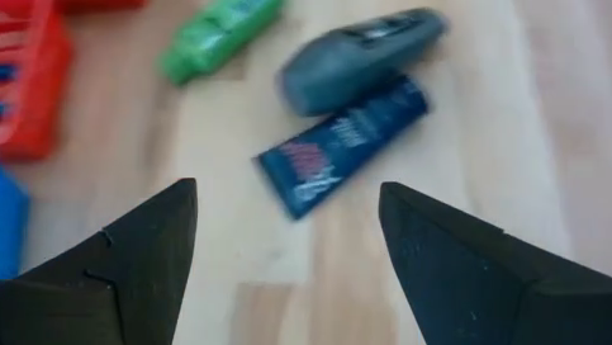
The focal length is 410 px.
Prompt: An instruction says 'move ___ from the green bottle at (224,24) to reach the dark blue tube' in the camera's view. Which word would make it wrong, right or left?
Response: left

Prompt: Moving a pointer rightward across the image, is the green bottle at (224,24) reached after the dark blue tube?
Response: no

Prompt: Cropping away the upper part of the picture bit by bit, which of the dark blue tube or the grey bottle at (363,51) is the last to remain?
Response: the dark blue tube

